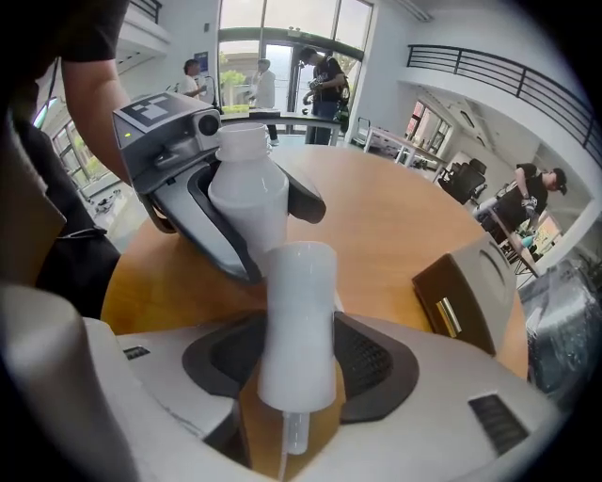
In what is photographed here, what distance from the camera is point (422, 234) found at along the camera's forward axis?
27.1 cm

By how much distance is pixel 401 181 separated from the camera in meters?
0.44

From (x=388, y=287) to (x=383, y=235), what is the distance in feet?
0.35

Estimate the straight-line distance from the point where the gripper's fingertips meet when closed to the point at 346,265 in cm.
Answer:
12.3

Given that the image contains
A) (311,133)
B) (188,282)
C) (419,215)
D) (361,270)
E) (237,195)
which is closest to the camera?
(237,195)

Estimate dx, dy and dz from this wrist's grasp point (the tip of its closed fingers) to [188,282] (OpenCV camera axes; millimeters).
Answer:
(-139, 2, 48)

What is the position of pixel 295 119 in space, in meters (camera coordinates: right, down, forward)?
(-0.043, -1.272, 1.221)

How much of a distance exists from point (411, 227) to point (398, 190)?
176mm

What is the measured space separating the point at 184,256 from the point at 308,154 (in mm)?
486

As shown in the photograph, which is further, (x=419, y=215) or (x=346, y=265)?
(x=419, y=215)

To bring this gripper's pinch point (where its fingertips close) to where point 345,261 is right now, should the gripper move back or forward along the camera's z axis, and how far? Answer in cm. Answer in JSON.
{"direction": "forward", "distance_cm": 9.9}

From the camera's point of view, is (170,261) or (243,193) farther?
(170,261)

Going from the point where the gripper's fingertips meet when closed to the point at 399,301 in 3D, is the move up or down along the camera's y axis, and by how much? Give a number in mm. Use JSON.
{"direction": "down", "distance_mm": 34}

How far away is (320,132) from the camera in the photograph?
184.9 centimetres

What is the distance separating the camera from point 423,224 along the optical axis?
29.9 cm

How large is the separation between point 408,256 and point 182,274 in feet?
1.20

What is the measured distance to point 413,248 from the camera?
0.24 m

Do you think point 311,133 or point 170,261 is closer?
point 170,261

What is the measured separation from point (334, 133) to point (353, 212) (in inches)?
68.46

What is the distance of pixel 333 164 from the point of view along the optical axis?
43.0 cm

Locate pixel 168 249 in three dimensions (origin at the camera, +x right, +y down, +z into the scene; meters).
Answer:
(-0.209, 0.015, 0.179)

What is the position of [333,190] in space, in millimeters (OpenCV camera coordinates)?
(80, -119, 324)

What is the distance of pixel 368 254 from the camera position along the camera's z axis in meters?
0.22

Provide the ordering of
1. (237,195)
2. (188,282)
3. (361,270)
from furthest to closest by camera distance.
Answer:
1. (361,270)
2. (188,282)
3. (237,195)

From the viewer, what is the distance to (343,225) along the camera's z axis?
9.94 inches

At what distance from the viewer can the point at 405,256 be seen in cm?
22.3
